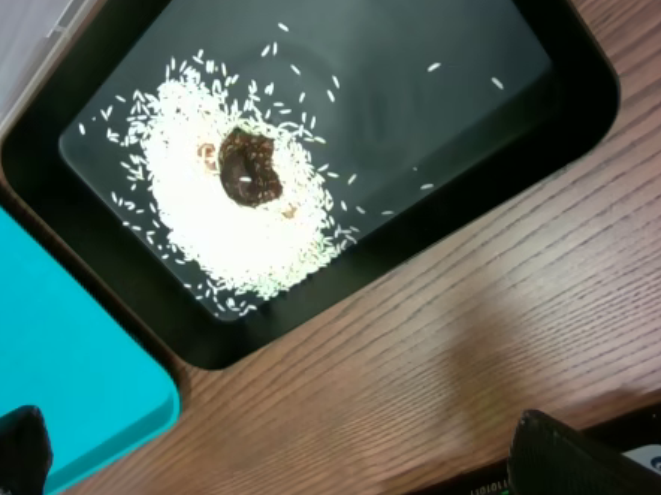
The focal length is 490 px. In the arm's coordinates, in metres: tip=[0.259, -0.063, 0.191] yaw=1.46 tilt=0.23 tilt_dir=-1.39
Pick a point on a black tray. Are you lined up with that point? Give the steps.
Black tray: pixel (518, 130)
Spot straight below the gripper: (359, 154)
Gap right in the image ≈ 0.077 m
Gap up in the image ≈ 0.018 m
Image right, in the arm's axes = (cos(yaw), sin(yaw)) = (cos(1.46), sin(1.46)) = (0.111, 0.994)
Image up, in the arm's axes = (-sin(yaw), cos(yaw)) = (-0.994, 0.111)
Move = gap right × image right + gap up × image up = 0.077 × (0.111, 0.994) + 0.018 × (-0.994, 0.111) = (-0.009, 0.079) m
Goal = tip + move = (0.259, -0.063) + (-0.009, 0.079) = (0.250, 0.016) m
Length of the move = √((-0.009)² + 0.079²) = 0.080 m
Lined up (within 0.02 m)? 0.080 ≥ 0.02, so no
